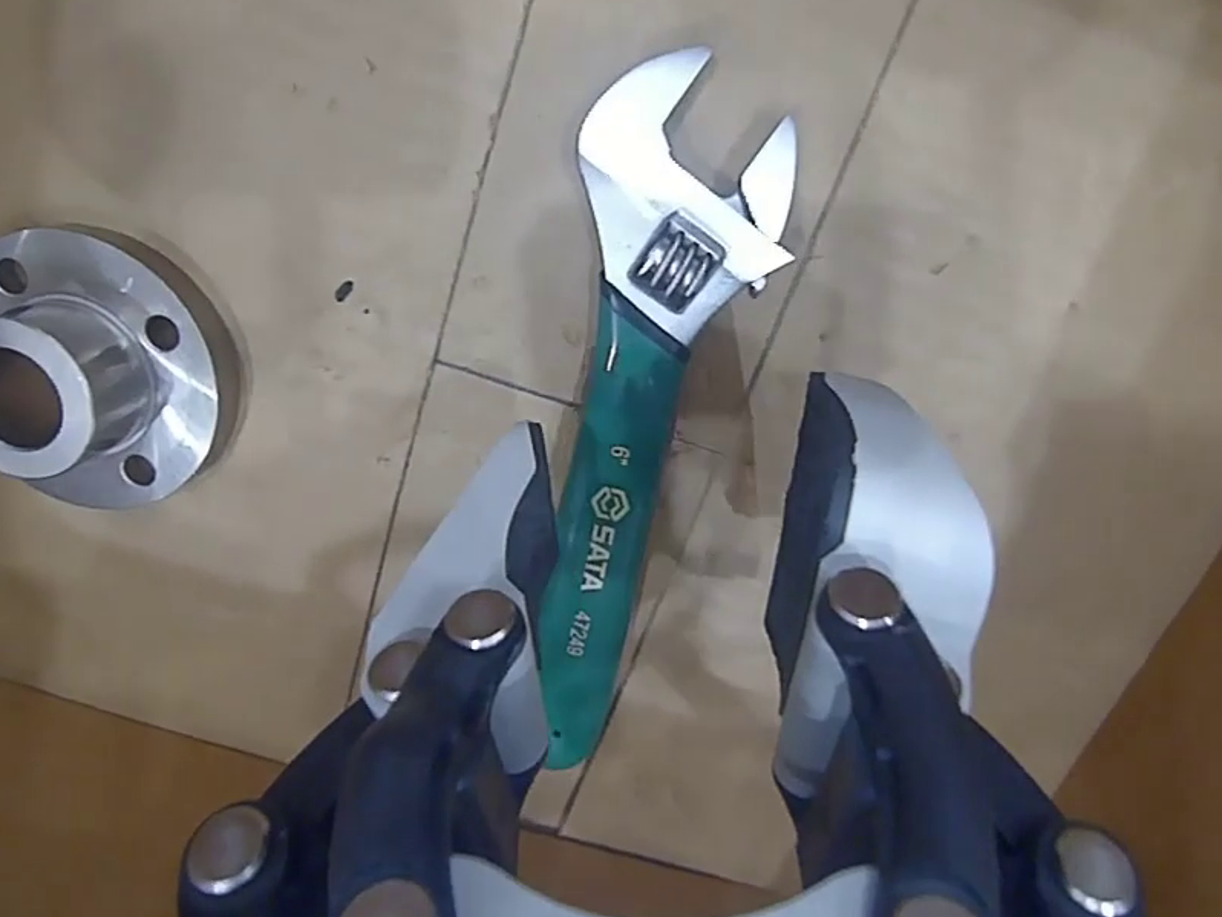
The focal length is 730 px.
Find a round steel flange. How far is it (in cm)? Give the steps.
Position in the image: (77, 369)
Edges: (29, 482), (135, 254)
Apparent size = √((135 - 29)² + (482 - 254)²) = 251 px
True size ≈ 4.5 cm
Distance = focal length × true size / apparent size = 730 × 4.5 / 251 = 13.1 cm
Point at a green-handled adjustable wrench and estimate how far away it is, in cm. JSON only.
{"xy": [677, 247], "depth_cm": 13.1}
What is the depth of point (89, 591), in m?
0.164
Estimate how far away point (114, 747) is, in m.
0.173
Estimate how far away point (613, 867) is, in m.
0.188
